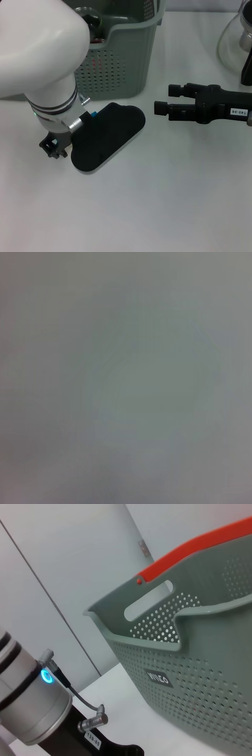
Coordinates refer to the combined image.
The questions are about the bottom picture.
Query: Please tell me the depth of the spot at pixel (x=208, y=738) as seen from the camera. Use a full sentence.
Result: By my estimate, the spot at pixel (x=208, y=738) is 364 millimeters from the camera.
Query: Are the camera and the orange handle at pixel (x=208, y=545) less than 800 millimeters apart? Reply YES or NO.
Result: YES
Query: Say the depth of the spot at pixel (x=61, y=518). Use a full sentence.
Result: In this image, the depth of the spot at pixel (x=61, y=518) is roughly 733 millimeters.
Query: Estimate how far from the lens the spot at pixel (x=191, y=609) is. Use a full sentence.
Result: In this image, the depth of the spot at pixel (x=191, y=609) is roughly 237 millimeters.
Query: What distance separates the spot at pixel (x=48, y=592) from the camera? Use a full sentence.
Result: Relative to the camera, the spot at pixel (x=48, y=592) sits at a depth of 734 millimeters.
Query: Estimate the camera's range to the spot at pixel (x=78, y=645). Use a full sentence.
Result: The camera sees the spot at pixel (x=78, y=645) at a depth of 771 millimeters.
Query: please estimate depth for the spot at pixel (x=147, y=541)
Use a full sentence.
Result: Looking through the camera, the spot at pixel (x=147, y=541) is about 795 millimeters away.
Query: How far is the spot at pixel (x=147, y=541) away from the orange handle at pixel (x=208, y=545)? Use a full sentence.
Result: The estimated distance from the orange handle at pixel (x=208, y=545) to the spot at pixel (x=147, y=541) is 275 millimeters.
